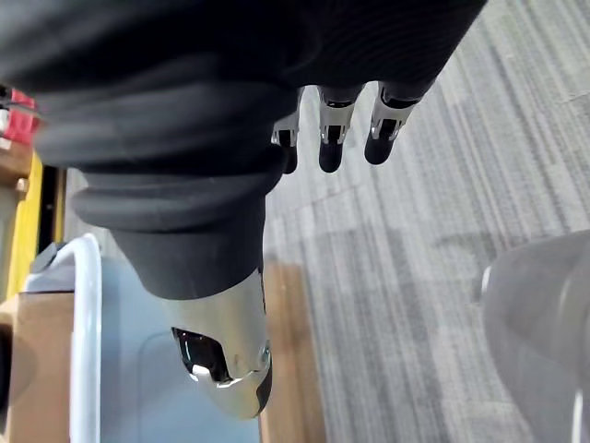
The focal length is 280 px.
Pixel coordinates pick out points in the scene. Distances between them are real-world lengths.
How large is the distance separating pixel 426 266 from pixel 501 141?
264 millimetres

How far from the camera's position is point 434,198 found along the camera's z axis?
0.56m

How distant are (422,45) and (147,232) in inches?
3.28

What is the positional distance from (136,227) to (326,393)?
0.71 metres

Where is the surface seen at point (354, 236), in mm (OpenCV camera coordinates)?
(156, 13, 658)

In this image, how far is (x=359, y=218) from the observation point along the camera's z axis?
65.7cm

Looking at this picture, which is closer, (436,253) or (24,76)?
(24,76)

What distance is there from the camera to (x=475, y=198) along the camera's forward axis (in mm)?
522

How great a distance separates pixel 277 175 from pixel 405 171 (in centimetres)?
60.3

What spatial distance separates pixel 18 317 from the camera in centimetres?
31.3

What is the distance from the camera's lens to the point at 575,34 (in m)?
0.46

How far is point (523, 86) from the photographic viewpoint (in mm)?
500

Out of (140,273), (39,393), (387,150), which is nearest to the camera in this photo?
(140,273)

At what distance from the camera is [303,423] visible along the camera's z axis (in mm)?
618

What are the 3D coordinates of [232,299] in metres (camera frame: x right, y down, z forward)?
(-0.015, 0.019, 0.077)

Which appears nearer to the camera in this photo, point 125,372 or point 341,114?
point 341,114

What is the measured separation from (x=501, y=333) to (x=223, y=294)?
570mm

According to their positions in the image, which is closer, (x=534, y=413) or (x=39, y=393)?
(x=39, y=393)

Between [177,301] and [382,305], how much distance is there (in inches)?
23.27

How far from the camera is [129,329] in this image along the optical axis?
0.39 m

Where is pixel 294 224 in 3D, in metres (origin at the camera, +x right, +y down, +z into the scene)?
(0.017, -0.018, 0.770)

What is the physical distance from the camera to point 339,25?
6.1 cm

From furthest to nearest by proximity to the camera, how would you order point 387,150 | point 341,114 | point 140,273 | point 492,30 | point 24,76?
point 492,30 → point 387,150 → point 341,114 → point 140,273 → point 24,76
